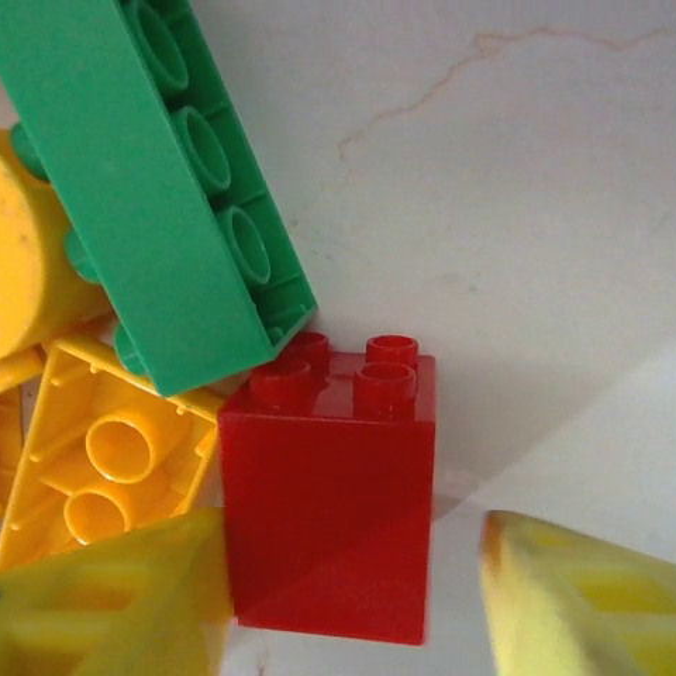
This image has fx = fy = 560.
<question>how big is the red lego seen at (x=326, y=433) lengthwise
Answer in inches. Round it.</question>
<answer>2 in</answer>
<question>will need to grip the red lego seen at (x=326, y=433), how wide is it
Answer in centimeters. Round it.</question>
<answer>3 cm</answer>
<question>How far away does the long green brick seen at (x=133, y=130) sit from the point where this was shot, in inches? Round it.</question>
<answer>3 in</answer>
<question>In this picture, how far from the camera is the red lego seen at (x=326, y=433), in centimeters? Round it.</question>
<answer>8 cm</answer>
